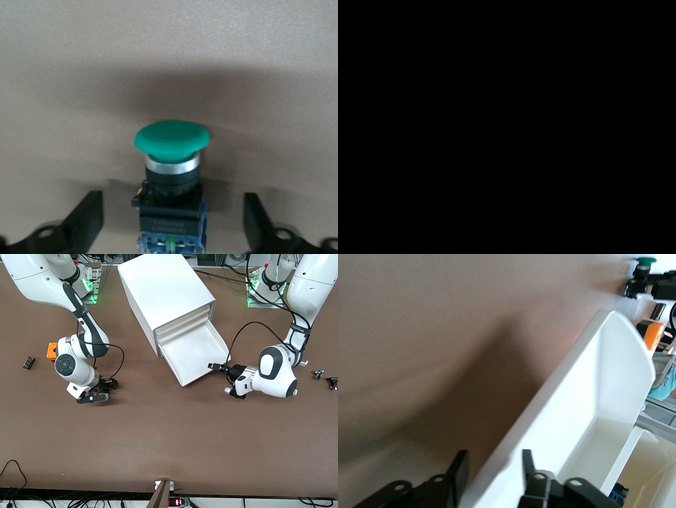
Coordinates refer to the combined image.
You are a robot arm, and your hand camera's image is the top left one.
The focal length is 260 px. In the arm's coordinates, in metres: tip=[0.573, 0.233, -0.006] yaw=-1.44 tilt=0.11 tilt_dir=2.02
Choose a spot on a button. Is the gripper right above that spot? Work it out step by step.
Button: pixel (172, 138)
Spot straight below the gripper: (176, 200)
Error right in the image ≈ 0.003 m
Error up in the image ≈ 0.048 m
Image right, in the arm's axes = (cos(yaw), sin(yaw)) = (cos(-1.44), sin(-1.44)) = (0.130, -0.991)
Image up, in the arm's axes = (-sin(yaw), cos(yaw)) = (0.991, 0.130)
Move = error right · image right + error up · image up = 0.003 · (0.130, -0.991) + 0.048 · (0.991, 0.130) = (0.048, 0.003) m
Goal = tip + move = (0.573, 0.233) + (0.048, 0.003) = (0.621, 0.236) m
Length of the move = √(0.048² + 0.003²) = 0.048 m
Lined up (within 0.02 m)? 0.048 ≥ 0.02, so no
